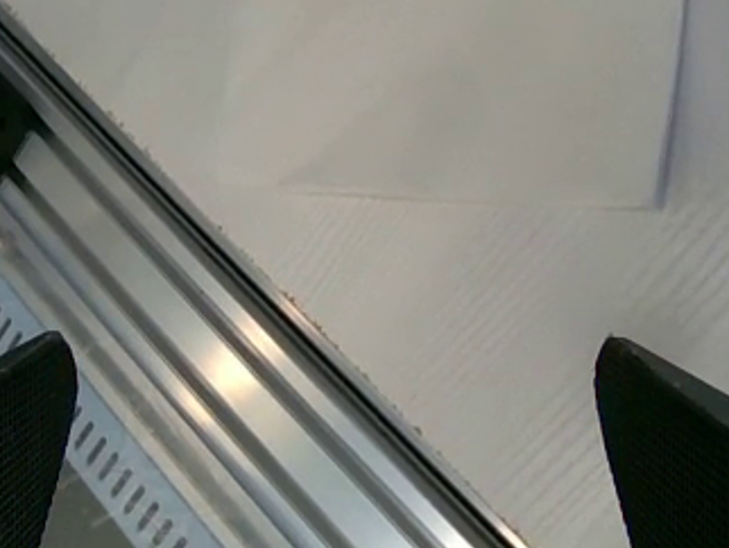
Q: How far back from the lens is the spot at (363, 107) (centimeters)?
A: The spot at (363, 107) is at a depth of 38.1 centimetres.
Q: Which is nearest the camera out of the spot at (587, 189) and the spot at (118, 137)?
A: Between the spot at (587, 189) and the spot at (118, 137), the lens is nearest to the spot at (587, 189).
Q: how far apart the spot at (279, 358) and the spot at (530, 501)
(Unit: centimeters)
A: As the crow flies, the spot at (279, 358) to the spot at (530, 501) is 12.4 centimetres.
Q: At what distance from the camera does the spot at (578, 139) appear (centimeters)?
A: The camera depth at the spot at (578, 139) is 33.9 centimetres.
